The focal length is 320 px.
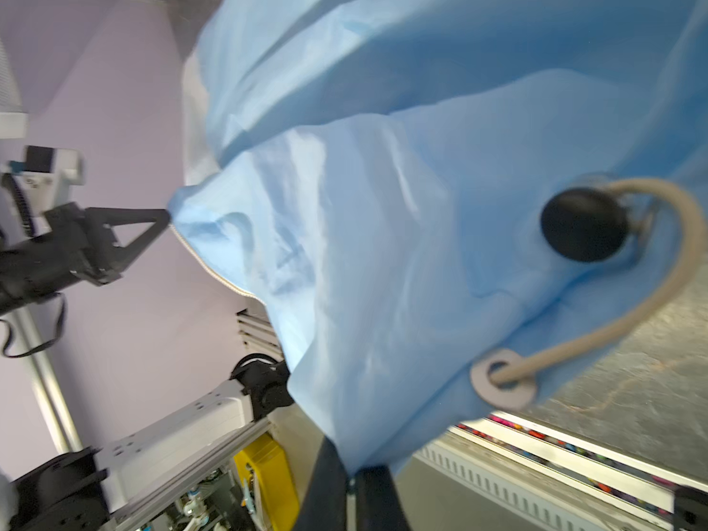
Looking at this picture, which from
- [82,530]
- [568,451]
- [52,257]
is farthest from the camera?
[82,530]

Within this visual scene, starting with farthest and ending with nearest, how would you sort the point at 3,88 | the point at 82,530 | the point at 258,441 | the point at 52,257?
the point at 258,441 → the point at 3,88 → the point at 82,530 → the point at 52,257

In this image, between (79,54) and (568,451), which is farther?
(79,54)

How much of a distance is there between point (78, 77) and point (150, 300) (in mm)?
433

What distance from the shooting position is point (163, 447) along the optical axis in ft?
1.449

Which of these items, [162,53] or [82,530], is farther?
[162,53]

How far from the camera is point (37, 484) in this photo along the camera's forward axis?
1.217 feet

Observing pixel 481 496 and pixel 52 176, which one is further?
pixel 481 496

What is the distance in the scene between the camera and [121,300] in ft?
2.204

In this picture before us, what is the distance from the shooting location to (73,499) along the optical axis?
374 mm

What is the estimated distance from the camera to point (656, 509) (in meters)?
0.289

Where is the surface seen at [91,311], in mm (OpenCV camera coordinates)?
(-529, 85, 641)

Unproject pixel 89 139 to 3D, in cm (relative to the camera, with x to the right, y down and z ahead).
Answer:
(-52.2, -23.4, 61.6)

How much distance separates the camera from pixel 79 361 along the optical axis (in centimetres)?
63.4

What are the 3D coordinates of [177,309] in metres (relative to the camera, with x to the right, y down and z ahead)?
(-0.414, 0.096, 0.748)

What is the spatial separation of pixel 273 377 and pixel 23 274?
0.346 meters

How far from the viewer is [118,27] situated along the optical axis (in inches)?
24.63

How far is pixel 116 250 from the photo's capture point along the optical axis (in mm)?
319

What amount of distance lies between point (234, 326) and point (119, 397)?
0.879ft

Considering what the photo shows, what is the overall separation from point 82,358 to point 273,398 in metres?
0.428

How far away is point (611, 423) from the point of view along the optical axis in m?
0.292

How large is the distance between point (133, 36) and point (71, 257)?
59.8 cm

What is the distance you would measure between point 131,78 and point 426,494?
91.2 centimetres
